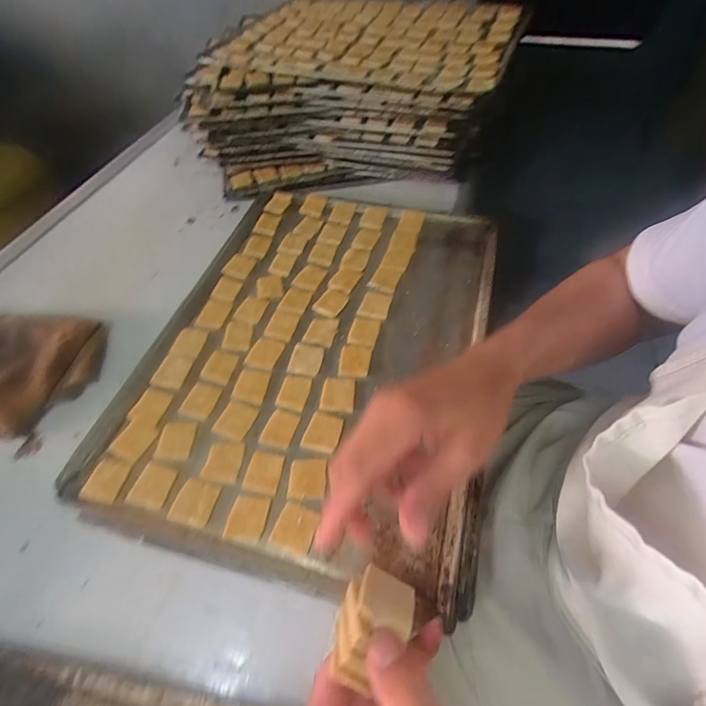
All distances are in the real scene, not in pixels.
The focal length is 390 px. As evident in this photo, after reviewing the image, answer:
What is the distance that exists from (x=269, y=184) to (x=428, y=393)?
0.539 m

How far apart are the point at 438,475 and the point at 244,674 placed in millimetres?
211

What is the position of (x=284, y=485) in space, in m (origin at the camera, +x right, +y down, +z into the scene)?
(-0.058, 0.112, 0.331)

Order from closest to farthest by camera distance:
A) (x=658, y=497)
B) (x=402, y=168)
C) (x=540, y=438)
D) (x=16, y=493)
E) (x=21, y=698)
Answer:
(x=658, y=497)
(x=21, y=698)
(x=16, y=493)
(x=540, y=438)
(x=402, y=168)

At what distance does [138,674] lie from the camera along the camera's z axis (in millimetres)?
291

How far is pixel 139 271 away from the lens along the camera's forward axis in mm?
562

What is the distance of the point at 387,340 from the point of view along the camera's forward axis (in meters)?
0.424

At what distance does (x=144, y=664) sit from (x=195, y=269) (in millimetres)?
424

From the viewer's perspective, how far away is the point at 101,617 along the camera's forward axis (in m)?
0.313

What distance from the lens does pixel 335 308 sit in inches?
17.62

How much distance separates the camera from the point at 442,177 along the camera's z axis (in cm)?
62.6

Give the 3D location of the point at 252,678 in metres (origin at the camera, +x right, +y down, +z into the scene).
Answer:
(-0.072, 0.234, 0.282)

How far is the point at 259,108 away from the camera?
632 millimetres

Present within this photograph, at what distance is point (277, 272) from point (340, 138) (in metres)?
0.300

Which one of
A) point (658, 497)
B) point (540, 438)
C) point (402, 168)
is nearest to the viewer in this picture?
point (658, 497)

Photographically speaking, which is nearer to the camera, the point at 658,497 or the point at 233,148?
the point at 658,497

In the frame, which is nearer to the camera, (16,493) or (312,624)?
(312,624)

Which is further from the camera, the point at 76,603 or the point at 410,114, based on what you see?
the point at 410,114

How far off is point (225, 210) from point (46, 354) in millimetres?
345

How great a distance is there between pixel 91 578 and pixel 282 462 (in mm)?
184

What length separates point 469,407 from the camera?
0.807ft

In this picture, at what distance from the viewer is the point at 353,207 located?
0.553 m

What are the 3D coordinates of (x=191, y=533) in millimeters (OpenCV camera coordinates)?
(-130, 145, 314)
